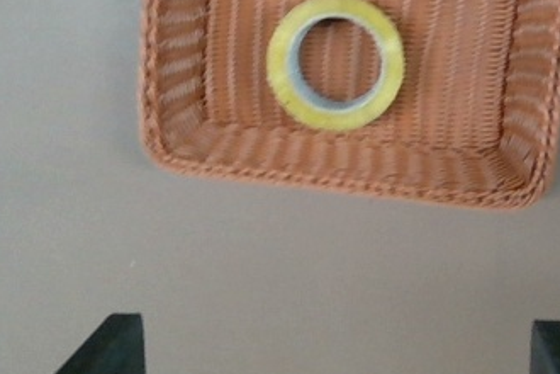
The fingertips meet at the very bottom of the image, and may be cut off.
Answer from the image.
The tape at x=335, y=63 — how much sideways and how much up or down to line up? (in millimetres)

32 millimeters to the left, 64 millimeters up.

How far does the TCP still need to travel forward to reach the level of the tape at x=335, y=63? (in millimetres)

About 442 millimeters.

